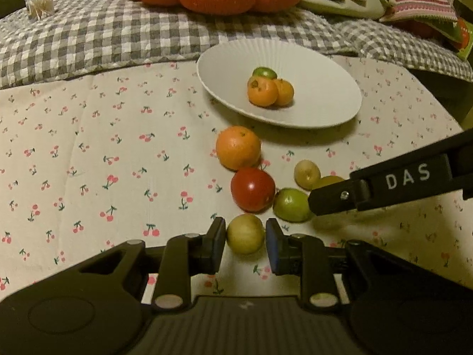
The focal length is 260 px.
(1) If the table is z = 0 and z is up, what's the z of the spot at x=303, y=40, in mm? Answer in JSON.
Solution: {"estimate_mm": 29}
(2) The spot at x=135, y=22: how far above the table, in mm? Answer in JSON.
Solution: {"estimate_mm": 59}
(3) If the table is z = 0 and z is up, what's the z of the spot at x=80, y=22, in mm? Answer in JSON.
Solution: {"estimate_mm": 72}
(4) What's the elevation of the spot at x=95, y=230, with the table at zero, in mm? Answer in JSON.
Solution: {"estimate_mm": 0}
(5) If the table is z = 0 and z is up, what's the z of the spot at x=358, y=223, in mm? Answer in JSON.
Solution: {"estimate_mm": 0}
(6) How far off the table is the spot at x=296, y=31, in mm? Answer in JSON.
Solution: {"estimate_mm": 38}
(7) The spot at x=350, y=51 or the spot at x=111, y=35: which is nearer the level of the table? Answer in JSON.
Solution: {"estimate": "spot at x=350, y=51"}
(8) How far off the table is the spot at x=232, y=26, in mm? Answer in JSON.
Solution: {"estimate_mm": 42}
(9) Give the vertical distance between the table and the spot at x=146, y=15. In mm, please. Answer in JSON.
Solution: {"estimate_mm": 64}
